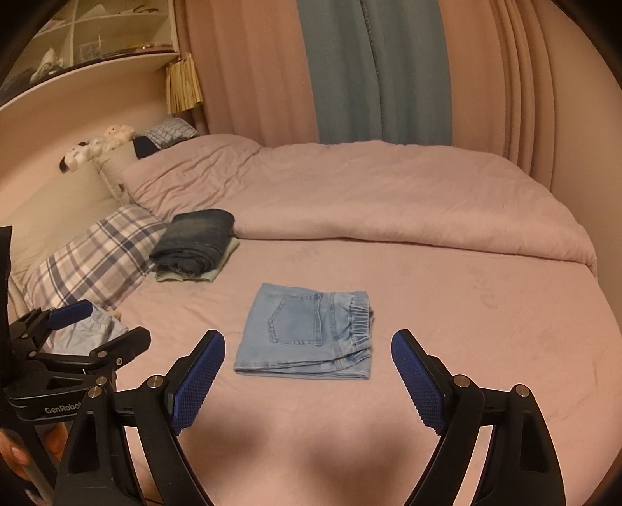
I want to know how far the surface at (362, 238) is from the camera. 61.9 cm.
I want to know how far the surface at (316, 86) is from the camera. 102.5 cm.
I want to know how far the surface at (349, 403) is from the camera. 31.3 cm.
I want to know how far the surface at (277, 311) is from the camera. 45.9 cm.
I want to know how far the surface at (368, 460) is from the camera. 23.9 cm.
